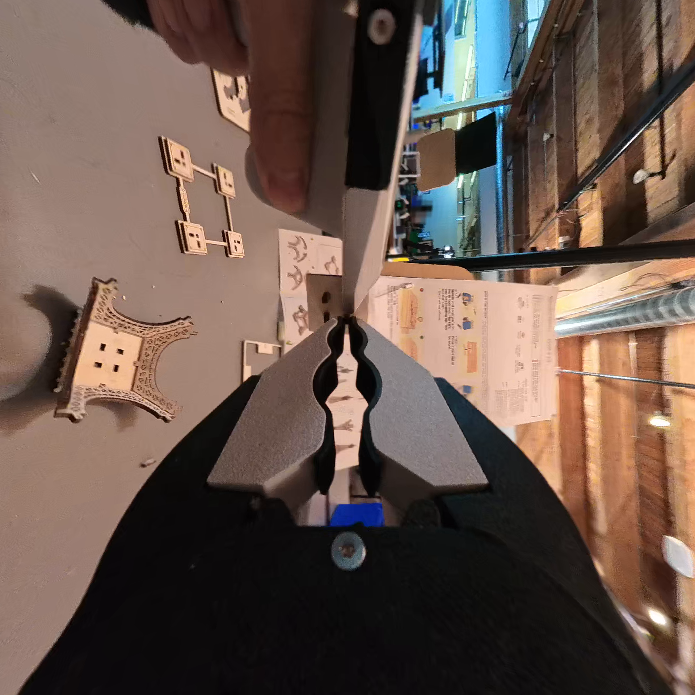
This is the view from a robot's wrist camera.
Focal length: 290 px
<question>Checking: how far is the point at x=568, y=97 from my camera right now in cm? Just the number.</question>
<answer>495.5</answer>
<question>depth of the point at x=490, y=442
Measure in cm. Just the number.</question>
<answer>7.3</answer>
<question>Roughly how far is the point at x=29, y=132 from the point at x=18, y=341 in the actual scene in cm? Just the number.</question>
<answer>10.5</answer>
<question>Give me the depth of the point at x=244, y=472. Measure in cm. Just the number.</question>
<answer>6.6</answer>
<question>If you measured from the camera, how much farther would the point at x=118, y=29 be than the point at x=18, y=341 in cm? Just the number.</question>
<answer>4.9</answer>
<question>Under 7.5 cm from the camera, the point at x=29, y=132? True or false?</question>
<answer>false</answer>
<question>Please report the distance between the lens and the point at x=627, y=502. Measure in cm. Just the number.</question>
<answer>367.3</answer>
